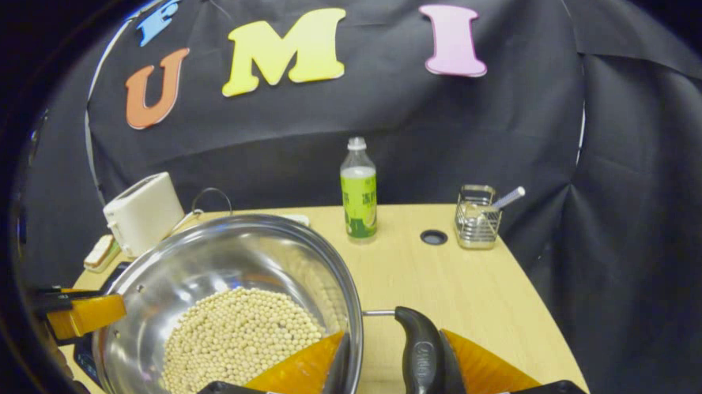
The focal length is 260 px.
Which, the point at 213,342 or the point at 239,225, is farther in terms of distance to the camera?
the point at 239,225

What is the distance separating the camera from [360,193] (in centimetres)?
43.4

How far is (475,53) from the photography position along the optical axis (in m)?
0.540

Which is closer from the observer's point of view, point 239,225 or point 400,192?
point 239,225

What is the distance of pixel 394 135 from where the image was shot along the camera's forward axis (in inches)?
26.20

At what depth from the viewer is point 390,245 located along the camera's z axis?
0.467 m

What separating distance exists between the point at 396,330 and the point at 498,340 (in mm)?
140

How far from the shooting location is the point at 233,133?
666 mm

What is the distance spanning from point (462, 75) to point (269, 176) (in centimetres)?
62.3

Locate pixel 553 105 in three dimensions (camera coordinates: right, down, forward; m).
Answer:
(0.591, -0.361, 0.549)

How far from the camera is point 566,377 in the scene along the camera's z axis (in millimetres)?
144

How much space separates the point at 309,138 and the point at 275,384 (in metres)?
0.665

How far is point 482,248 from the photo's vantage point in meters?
0.427

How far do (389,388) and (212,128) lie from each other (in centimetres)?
80.1

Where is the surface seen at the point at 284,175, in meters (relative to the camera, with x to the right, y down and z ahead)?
(-0.193, -0.074, 0.715)

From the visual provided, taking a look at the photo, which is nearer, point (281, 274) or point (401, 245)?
point (281, 274)

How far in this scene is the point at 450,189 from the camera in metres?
0.717

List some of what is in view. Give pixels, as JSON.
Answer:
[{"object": "wire basket", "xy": [478, 219]}]
